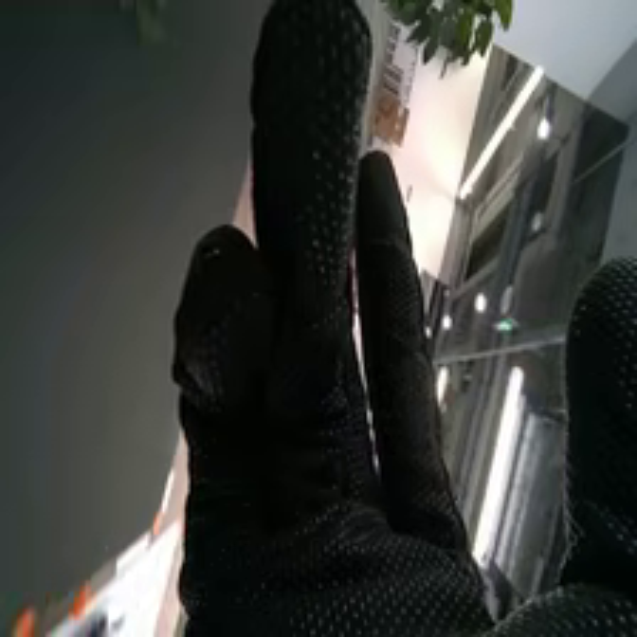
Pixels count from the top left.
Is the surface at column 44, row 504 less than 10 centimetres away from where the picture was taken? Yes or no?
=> No
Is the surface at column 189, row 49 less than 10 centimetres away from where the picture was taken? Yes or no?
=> No
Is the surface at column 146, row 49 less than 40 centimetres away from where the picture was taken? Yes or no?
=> Yes
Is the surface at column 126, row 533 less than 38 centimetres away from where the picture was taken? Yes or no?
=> Yes
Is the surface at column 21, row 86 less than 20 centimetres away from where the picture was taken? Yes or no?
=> Yes
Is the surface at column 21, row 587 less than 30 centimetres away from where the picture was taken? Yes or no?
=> Yes
